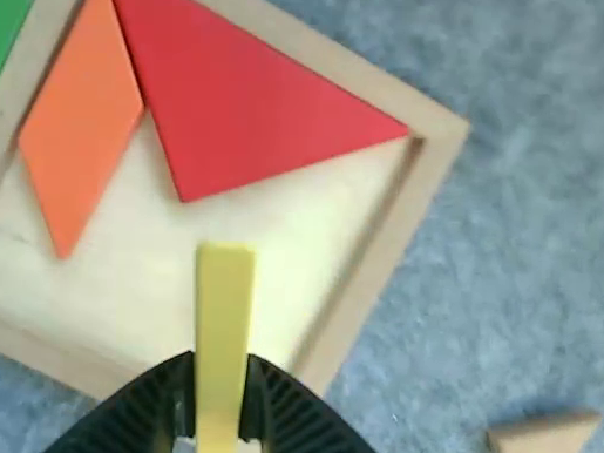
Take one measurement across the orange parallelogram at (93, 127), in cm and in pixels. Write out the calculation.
True size ≈ 2.6 cm
Edge pixels: (36, 98), (126, 144)
Size in the image = √((126 - 36)² + (144 - 98)²) = 101 px
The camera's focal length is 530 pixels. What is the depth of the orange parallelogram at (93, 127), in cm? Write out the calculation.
Distance from the camera = focal length × true size / size in the image = 530 × 2.6 / 101 = 13.6 cm
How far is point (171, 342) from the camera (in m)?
0.163
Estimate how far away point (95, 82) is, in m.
0.143
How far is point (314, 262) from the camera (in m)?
0.162
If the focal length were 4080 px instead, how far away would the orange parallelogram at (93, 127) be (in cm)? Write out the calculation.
Distance from the camera = focal length × true size / size in the image = 4080 × 2.6 / 101 = 105.0 cm
